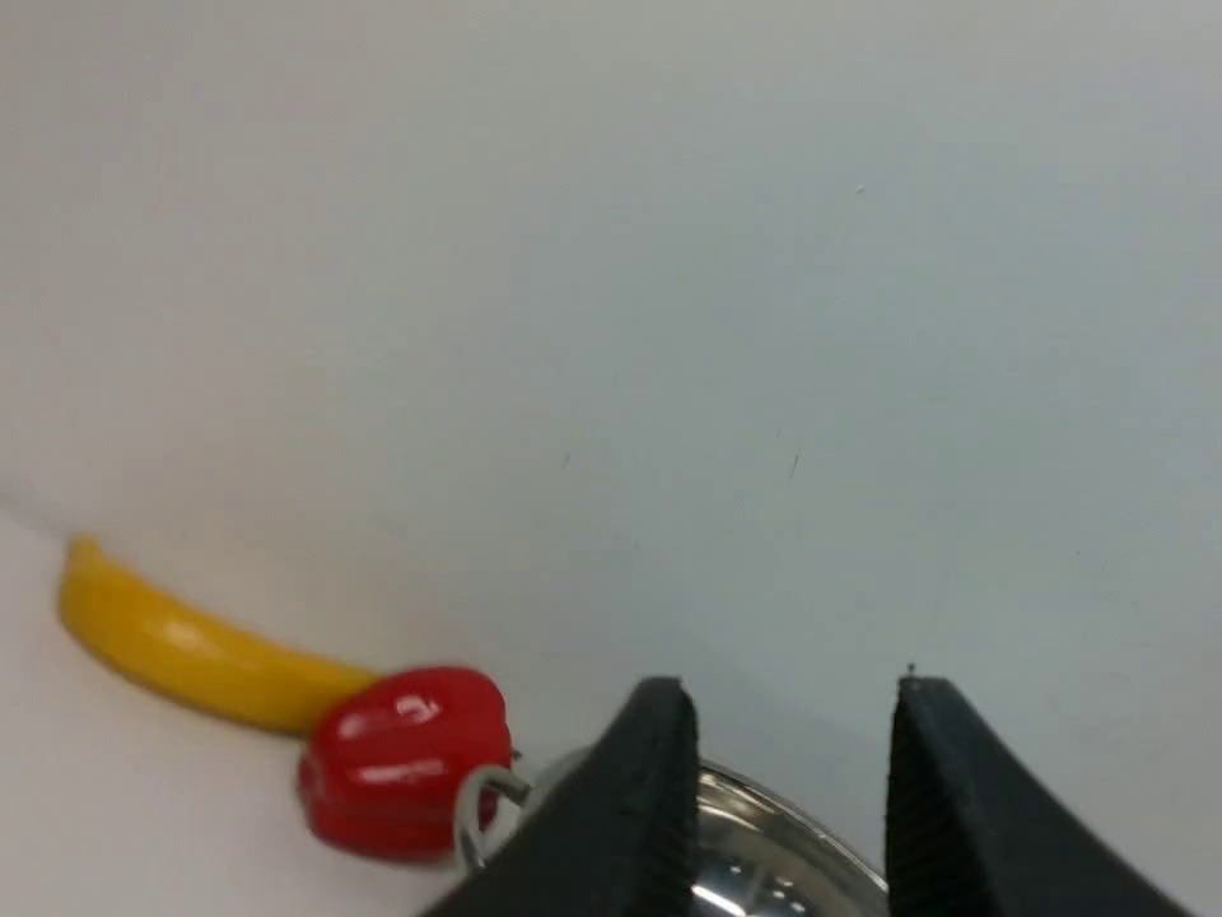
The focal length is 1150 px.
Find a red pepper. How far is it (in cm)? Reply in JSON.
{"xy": [402, 740], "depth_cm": 48.0}
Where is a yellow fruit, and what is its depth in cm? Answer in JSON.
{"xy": [199, 660], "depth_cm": 48.1}
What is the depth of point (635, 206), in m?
0.53
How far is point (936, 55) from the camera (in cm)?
52.9
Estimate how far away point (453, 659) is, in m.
0.59
